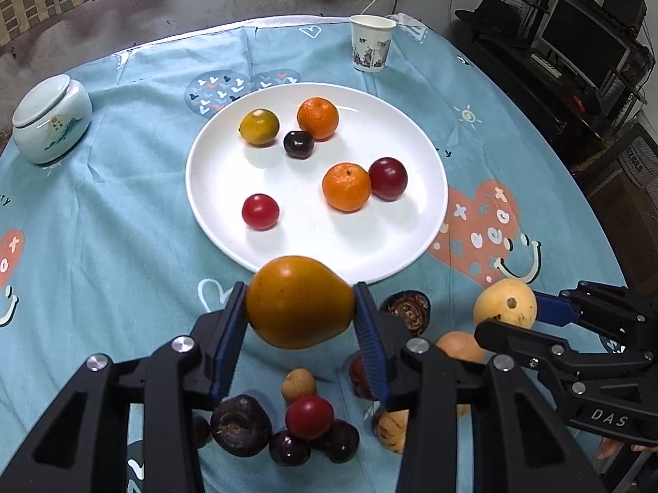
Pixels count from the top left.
Could you tell me whether the orange fruit at column 346, row 184 would fit into a gap 3cm wide?
[a] Yes
[b] No
b
What's the camera depth reading for the white plate at column 367, row 245?
[a] 103cm
[b] 13cm
[c] 26cm
[d] 52cm
c
Where along the depth axis is the orange fruit at column 346, row 184, counting from the camera?
[a] 12cm
[b] 26cm
b
